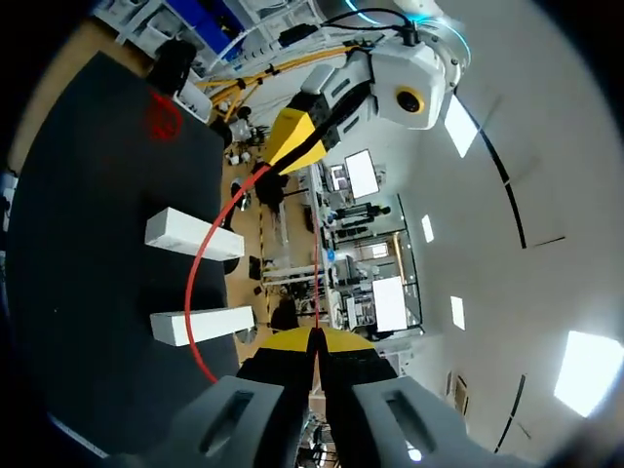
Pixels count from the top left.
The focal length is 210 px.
**Question:** The surface at column 267, row 99 is how far from the camera? A rough figure will do.
**Answer:** About 212 centimeters from the camera.

**Question:** Which is nearer to us in this shot, the surface at column 240, row 231 or the surface at column 254, row 146?
**Answer:** The surface at column 240, row 231 is closest.

**Question:** Tell me the distance between the camera and the surface at column 150, row 267. A rough figure will do.
**Answer:** It's 37 centimeters away.

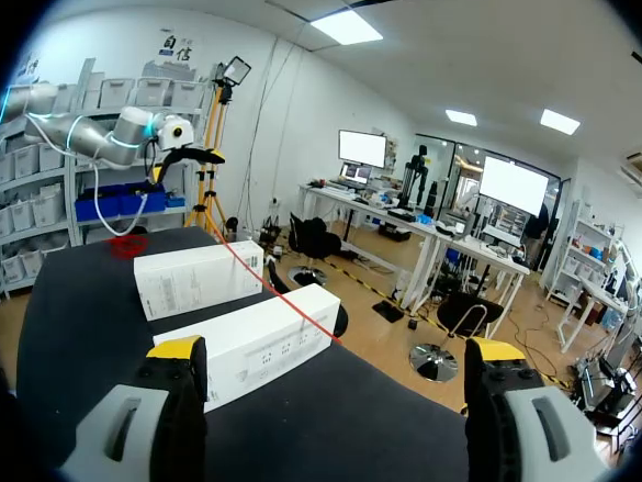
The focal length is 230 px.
**Question:** The surface at column 311, row 185 is how far from the camera? A rough figure will do.
**Answer:** About 249 centimeters from the camera.

**Question:** Which is nearer to us in this shot, the surface at column 342, row 302 or the surface at column 458, row 97?
**Answer:** The surface at column 342, row 302 is closest.

**Question:** Tell me the distance between the camera and the surface at column 173, row 80. A rough figure will do.
**Answer:** It's 123 centimeters away.

